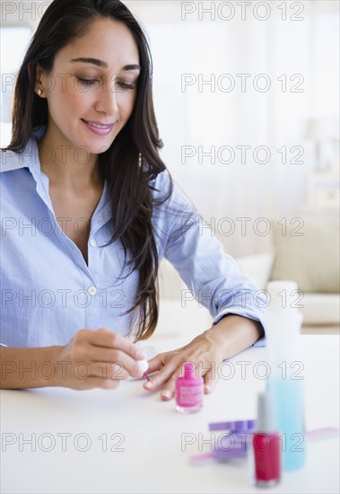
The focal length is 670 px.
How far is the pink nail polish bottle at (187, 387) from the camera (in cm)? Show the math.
Edge pixels: (189, 362), (189, 412)
Physical span: about 7.4 cm
Span in pixels = 412 - 362 = 50 px
Depth = focal length * physical span / span in pixels = 670 * 7.4 / 50 = 99.2 cm
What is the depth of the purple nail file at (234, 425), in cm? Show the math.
Edge pixels: (208, 428), (255, 425)
Physical span: about 6.0 cm
Span in pixels = sqrt((255 - 208)^2 + (428 - 425)^2) = 47 px
Depth = focal length * physical span / span in pixels = 670 * 6.0 / 47 = 85.5 cm
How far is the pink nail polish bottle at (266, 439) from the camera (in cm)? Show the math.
Edge pixels: (265, 391), (266, 487)
Physical span: about 10.4 cm
Span in pixels = sqrt((266 - 265)^2 + (487 - 391)^2) = 96 px
Depth = focal length * physical span / span in pixels = 670 * 10.4 / 96 = 72.6 cm
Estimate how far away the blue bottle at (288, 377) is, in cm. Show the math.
Edge pixels: (282, 282), (287, 471)
Physical span: about 21.9 cm
Span in pixels = sqrt((287 - 282)^2 + (471 - 282)^2) = 189 px
Depth = focal length * physical span / span in pixels = 670 * 21.9 / 189 = 77.6 cm
